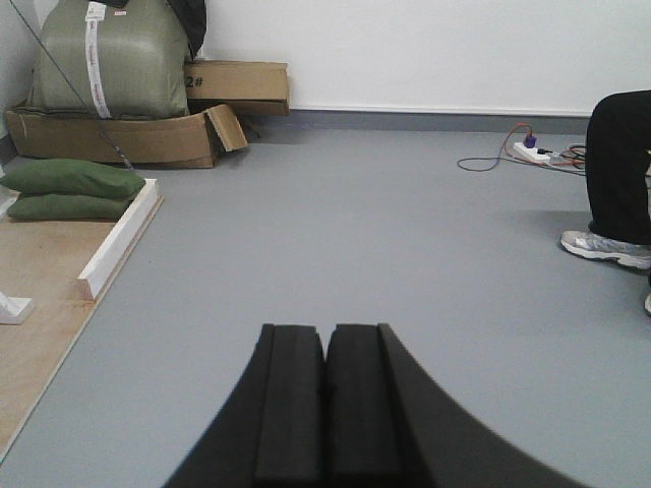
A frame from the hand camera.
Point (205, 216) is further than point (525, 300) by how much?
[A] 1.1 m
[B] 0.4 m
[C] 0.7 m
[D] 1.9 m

[B] 0.4 m

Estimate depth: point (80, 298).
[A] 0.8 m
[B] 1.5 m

[B] 1.5 m

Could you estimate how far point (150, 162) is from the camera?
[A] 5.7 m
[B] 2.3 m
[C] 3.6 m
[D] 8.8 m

[B] 2.3 m

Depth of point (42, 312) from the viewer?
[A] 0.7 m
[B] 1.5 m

[B] 1.5 m

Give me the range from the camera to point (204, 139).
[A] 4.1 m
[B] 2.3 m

[B] 2.3 m

